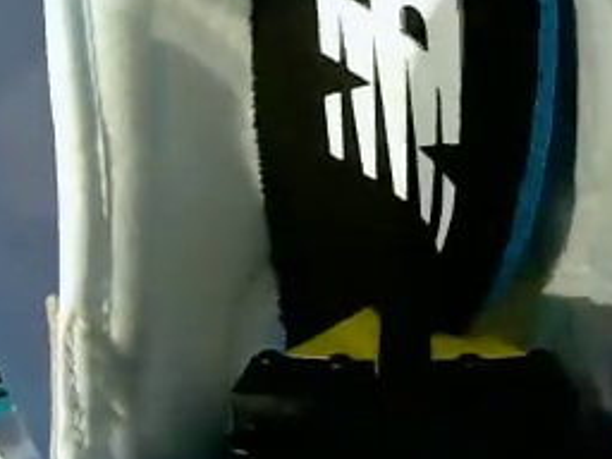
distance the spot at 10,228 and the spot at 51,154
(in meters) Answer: 0.070 m.
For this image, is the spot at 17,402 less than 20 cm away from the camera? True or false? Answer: False.
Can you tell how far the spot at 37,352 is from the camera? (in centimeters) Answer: 26.7 cm.
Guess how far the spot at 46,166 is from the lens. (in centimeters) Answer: 21.5 cm.
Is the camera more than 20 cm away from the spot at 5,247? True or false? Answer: True.
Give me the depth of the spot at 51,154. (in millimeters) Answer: 212 mm.
